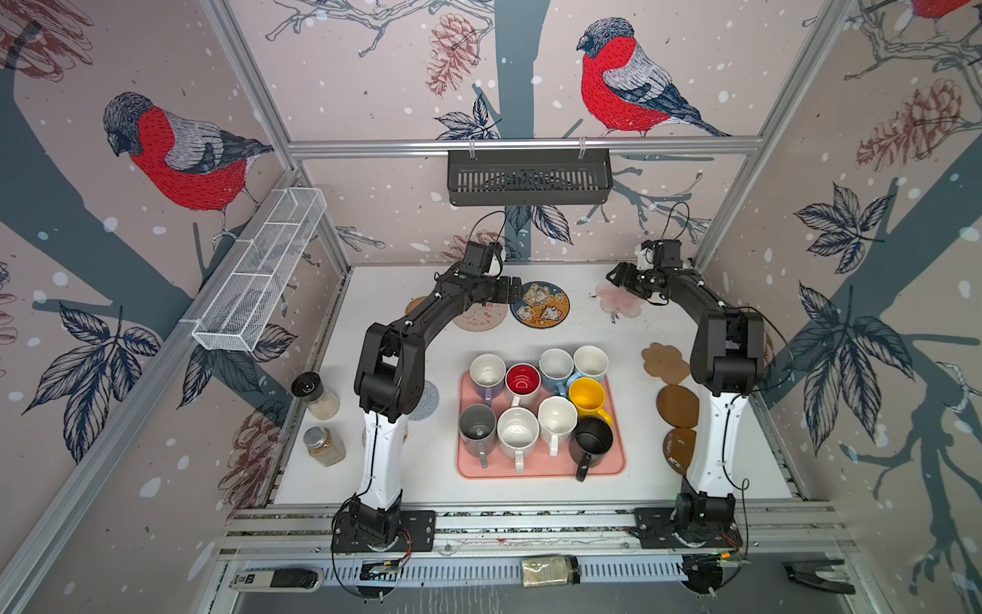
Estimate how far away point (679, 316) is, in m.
0.760
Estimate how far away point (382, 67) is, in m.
0.838
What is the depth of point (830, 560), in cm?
71.0
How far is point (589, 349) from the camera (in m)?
0.904
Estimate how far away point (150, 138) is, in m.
0.607
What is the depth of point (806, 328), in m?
0.815
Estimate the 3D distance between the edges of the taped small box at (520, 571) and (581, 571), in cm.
11.0
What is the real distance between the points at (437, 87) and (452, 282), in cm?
48.2
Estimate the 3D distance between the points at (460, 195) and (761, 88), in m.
0.740
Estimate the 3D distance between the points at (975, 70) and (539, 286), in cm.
89.6
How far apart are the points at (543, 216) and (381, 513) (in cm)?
87.4
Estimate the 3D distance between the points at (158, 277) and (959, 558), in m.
1.329
